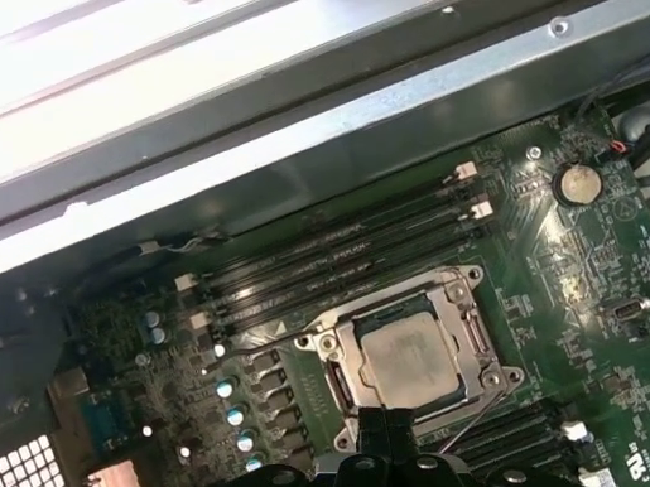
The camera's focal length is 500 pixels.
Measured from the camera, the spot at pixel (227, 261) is 26.3 cm away.
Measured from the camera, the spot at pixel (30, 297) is 20.6 cm away.
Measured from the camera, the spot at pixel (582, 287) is 24.8 cm away.
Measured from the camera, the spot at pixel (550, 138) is 25.1 cm away.
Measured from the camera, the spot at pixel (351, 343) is 25.0 cm away.
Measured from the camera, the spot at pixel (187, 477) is 26.2 cm away.
